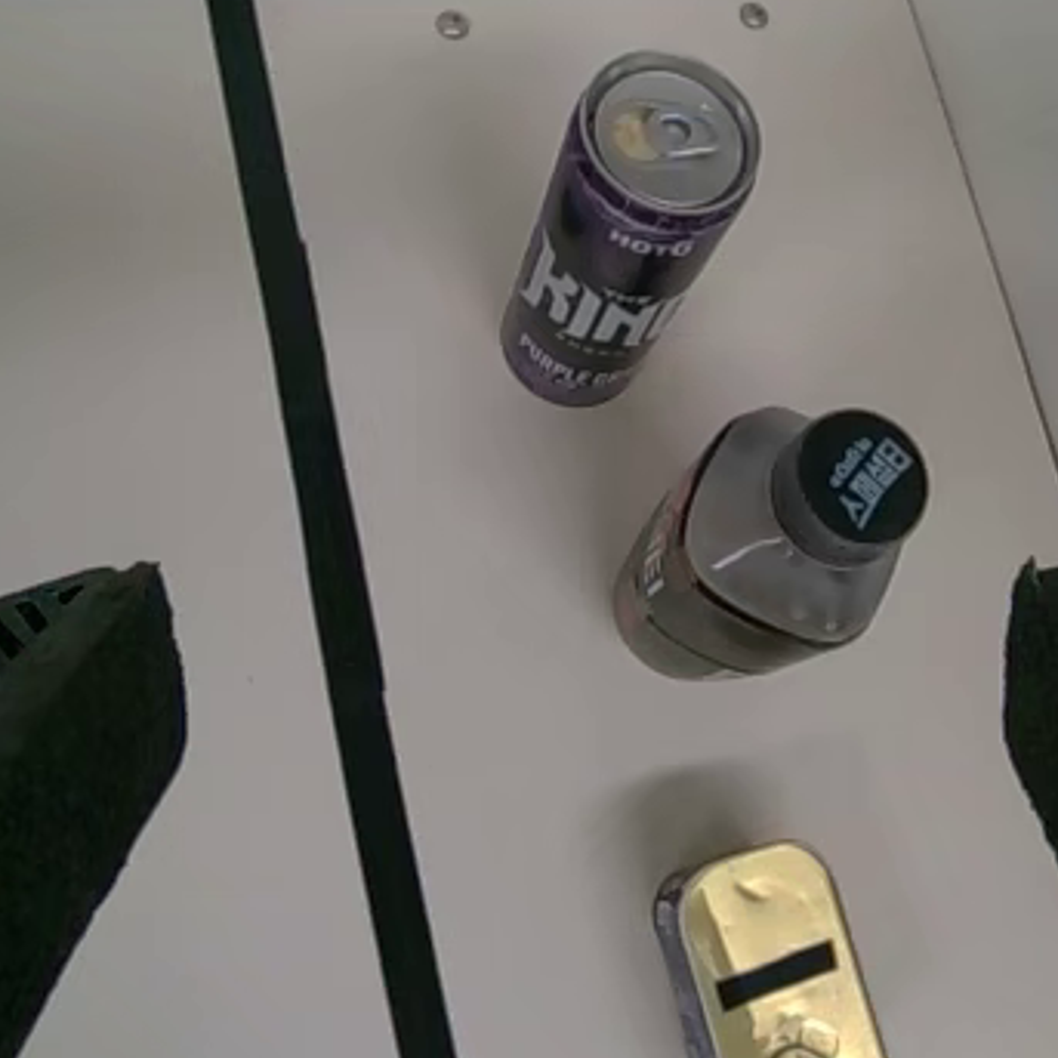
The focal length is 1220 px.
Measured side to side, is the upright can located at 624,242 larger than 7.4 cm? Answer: no
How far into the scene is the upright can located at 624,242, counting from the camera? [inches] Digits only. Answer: 14.2
